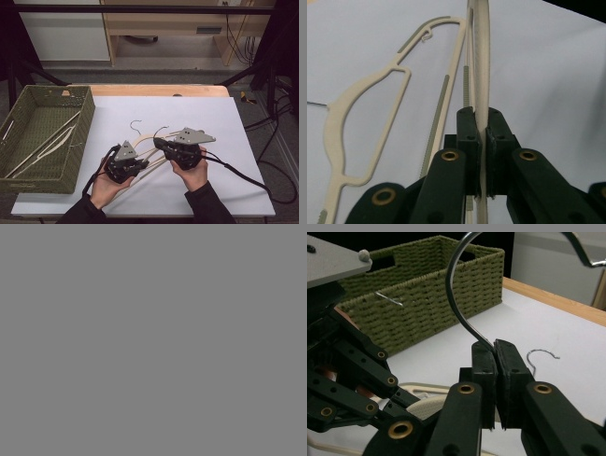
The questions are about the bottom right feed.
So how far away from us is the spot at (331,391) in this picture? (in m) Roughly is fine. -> Around 0.13 m
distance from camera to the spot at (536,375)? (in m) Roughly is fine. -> Around 0.30 m
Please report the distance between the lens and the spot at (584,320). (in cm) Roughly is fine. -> Around 40 cm
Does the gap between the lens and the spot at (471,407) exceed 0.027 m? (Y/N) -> Y
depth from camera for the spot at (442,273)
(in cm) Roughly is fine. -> Around 36 cm
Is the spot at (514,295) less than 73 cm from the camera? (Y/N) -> Y
